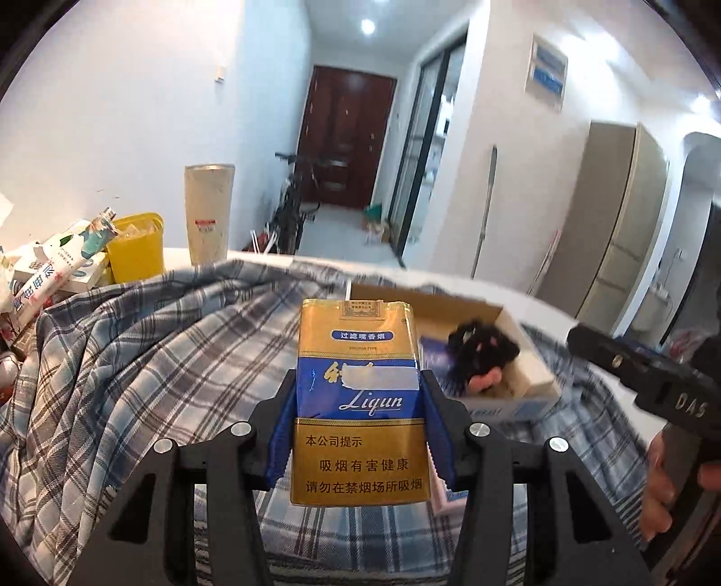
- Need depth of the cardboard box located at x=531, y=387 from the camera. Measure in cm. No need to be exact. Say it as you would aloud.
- Twenty-three centimetres
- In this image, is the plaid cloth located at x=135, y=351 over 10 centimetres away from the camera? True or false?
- True
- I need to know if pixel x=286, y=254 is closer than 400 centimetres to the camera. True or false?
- True
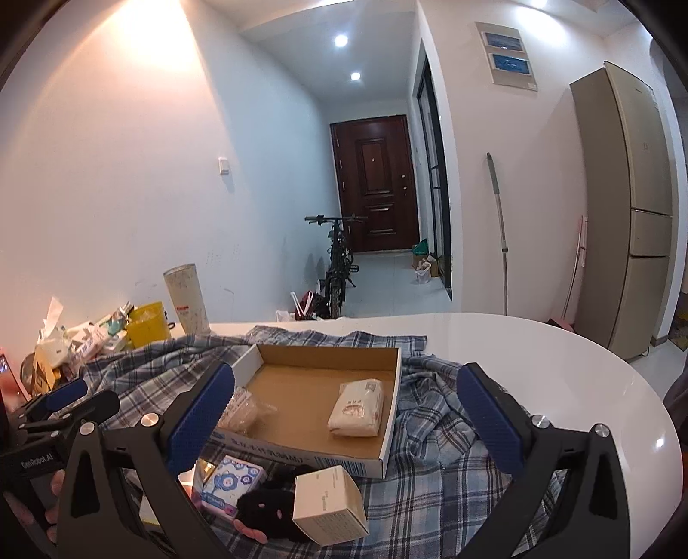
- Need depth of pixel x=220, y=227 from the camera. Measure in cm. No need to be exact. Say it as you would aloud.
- One hundred twenty-seven centimetres
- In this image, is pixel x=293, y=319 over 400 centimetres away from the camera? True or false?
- False
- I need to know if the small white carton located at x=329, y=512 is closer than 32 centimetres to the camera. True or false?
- True
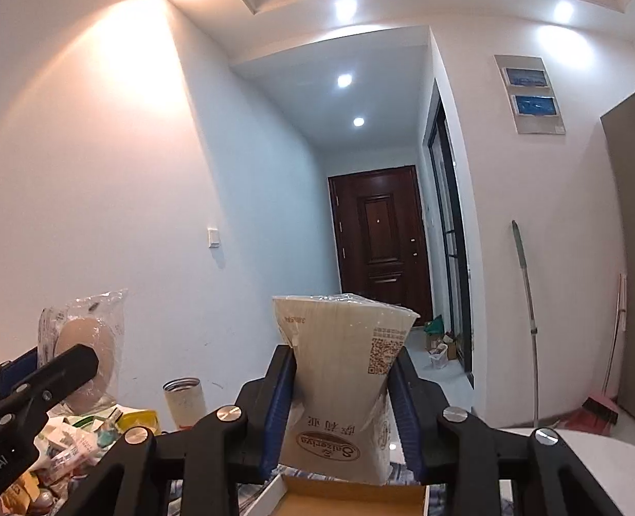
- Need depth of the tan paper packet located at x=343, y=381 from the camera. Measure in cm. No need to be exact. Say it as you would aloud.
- Ten centimetres
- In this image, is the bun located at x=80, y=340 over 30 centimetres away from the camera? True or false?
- False
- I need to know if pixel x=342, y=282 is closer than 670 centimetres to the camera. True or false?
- True
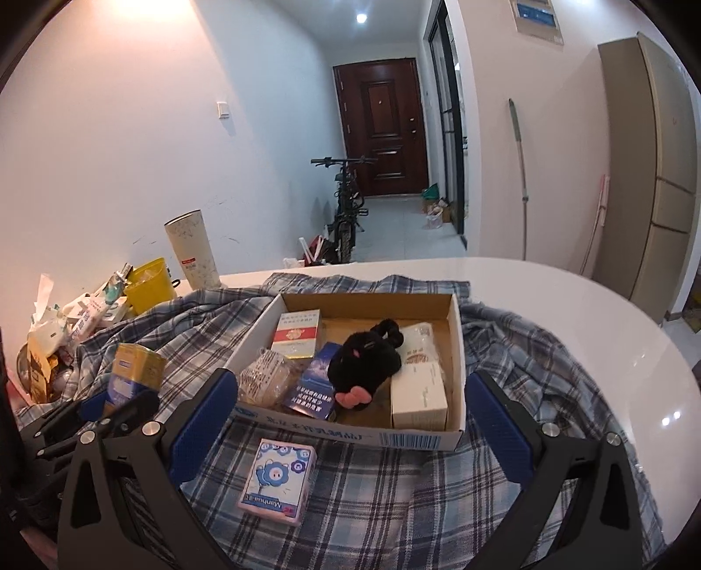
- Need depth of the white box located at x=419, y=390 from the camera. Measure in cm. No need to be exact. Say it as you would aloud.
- Nineteen centimetres
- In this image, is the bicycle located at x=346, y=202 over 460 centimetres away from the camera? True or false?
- False
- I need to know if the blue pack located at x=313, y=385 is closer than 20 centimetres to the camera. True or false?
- False
